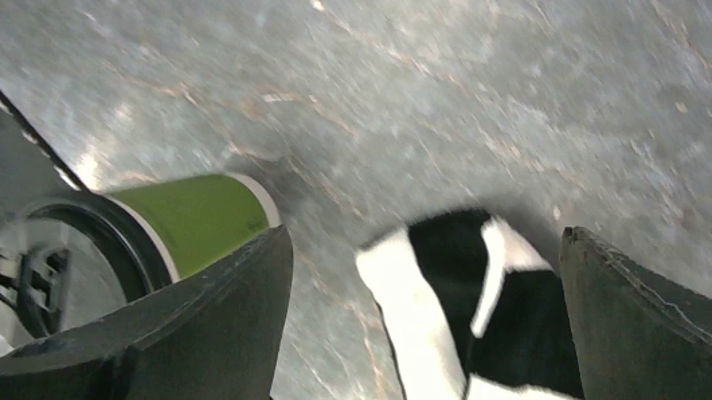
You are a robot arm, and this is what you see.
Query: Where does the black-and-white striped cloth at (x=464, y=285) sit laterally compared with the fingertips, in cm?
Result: Right 1.9 cm.
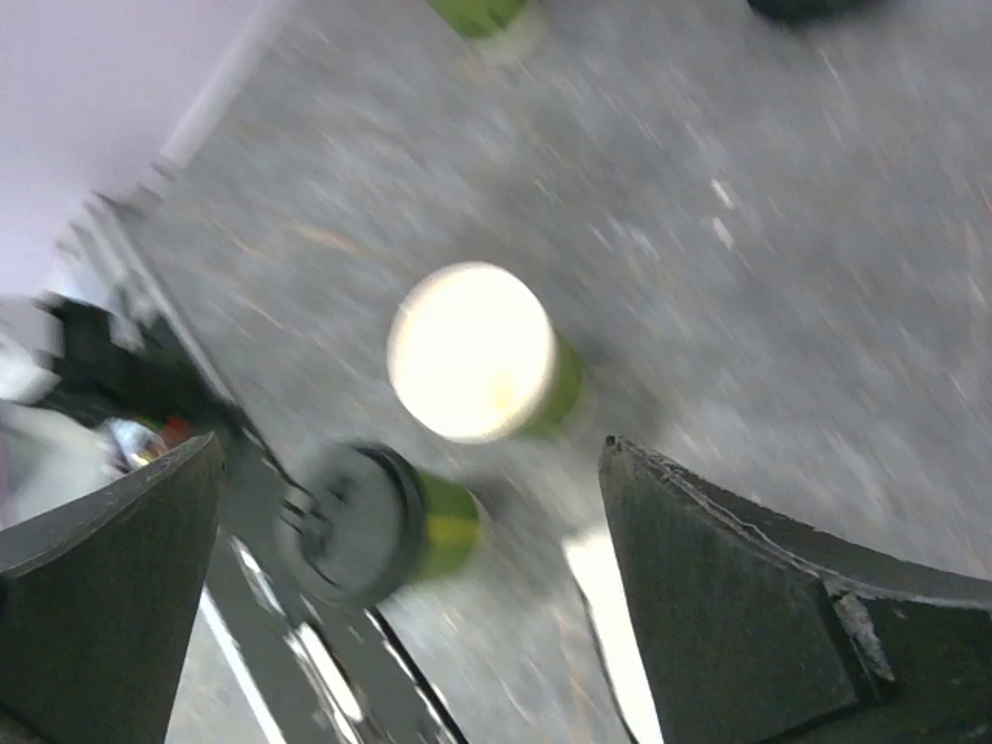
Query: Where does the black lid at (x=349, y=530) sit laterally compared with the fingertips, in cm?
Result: Left 3.4 cm.
